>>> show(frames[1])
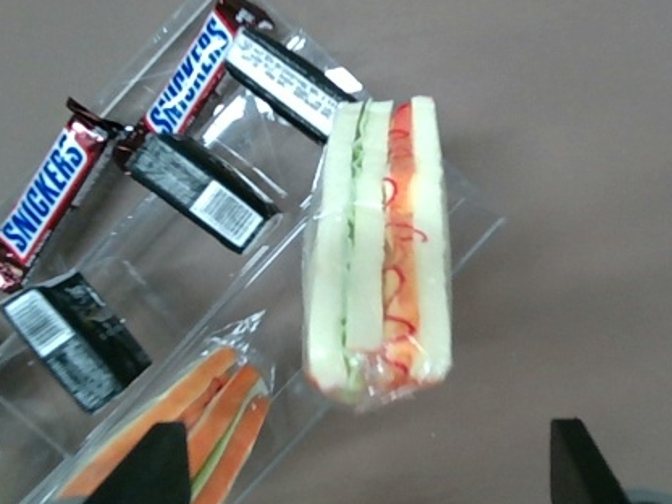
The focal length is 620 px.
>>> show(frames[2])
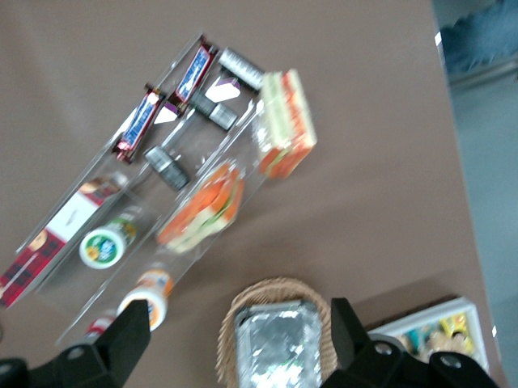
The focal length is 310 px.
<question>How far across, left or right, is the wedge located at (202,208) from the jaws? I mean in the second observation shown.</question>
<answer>Left 62 millimeters.</answer>
